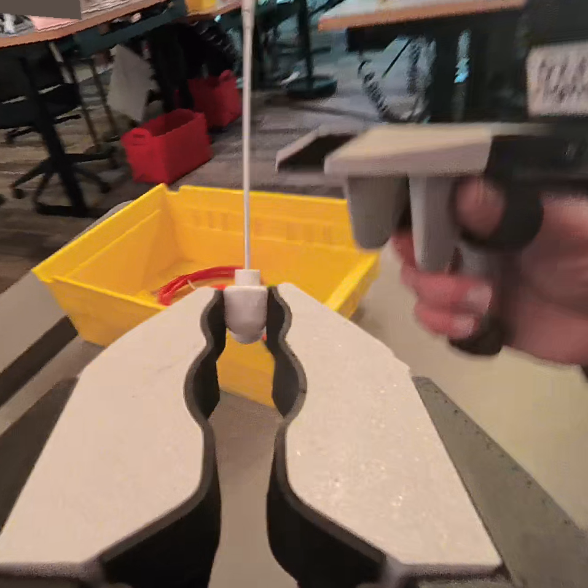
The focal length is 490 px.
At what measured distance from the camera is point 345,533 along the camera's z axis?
6.5cm

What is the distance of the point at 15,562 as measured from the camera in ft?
0.187

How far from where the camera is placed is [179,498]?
0.068 m

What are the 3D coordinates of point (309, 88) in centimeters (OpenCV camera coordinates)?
(8.2, -144.7, 369.6)

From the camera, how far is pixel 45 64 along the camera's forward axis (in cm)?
277.5

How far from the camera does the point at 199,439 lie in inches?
3.06

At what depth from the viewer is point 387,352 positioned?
102 mm

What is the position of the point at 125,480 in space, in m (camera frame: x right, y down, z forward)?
(-0.025, 0.028, 0.069)

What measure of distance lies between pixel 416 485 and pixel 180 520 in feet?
0.114

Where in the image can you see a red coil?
(189, 282)

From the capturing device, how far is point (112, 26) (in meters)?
2.464

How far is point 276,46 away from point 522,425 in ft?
14.780

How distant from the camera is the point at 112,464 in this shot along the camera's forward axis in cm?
7.2
